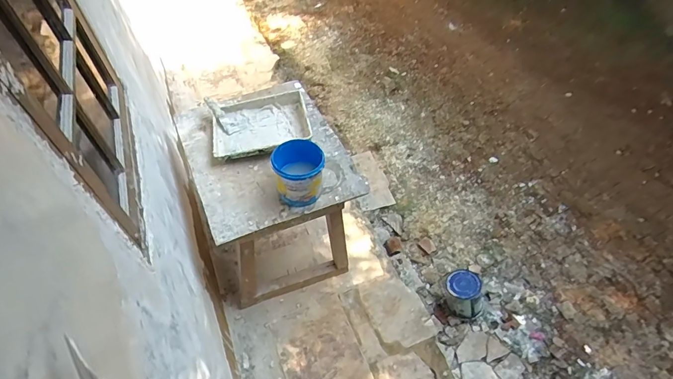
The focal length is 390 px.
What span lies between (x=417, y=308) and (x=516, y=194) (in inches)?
41.78

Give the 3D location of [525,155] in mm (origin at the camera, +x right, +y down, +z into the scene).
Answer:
(1173, -209, 2426)

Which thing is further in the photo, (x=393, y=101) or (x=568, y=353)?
(x=393, y=101)

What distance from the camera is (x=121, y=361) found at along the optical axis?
58.4cm

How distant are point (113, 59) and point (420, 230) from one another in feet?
5.053

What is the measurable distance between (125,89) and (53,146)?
0.724 meters

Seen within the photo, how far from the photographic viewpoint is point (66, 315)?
0.463 m

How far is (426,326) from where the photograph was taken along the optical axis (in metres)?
1.592

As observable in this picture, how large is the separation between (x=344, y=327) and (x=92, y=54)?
1.254m

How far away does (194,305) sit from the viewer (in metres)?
1.139

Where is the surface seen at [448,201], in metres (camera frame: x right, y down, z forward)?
(0.620, 0.068, 2.169)

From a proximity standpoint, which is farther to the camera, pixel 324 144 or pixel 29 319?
pixel 324 144

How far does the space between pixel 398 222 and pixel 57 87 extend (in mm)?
1630

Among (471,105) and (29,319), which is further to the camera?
(471,105)

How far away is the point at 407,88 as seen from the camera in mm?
2801

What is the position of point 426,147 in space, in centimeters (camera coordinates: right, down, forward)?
(56.5, -26.3, 244.5)

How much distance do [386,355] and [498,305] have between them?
625 mm

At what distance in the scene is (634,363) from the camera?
1690mm

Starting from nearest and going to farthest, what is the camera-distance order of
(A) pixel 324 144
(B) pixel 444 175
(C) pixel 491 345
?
(A) pixel 324 144 < (C) pixel 491 345 < (B) pixel 444 175

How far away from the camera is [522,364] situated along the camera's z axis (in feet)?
5.376

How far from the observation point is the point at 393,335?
1.560 meters

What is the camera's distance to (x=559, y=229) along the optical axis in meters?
2.071

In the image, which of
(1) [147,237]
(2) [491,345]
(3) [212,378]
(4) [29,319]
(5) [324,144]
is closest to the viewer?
(4) [29,319]
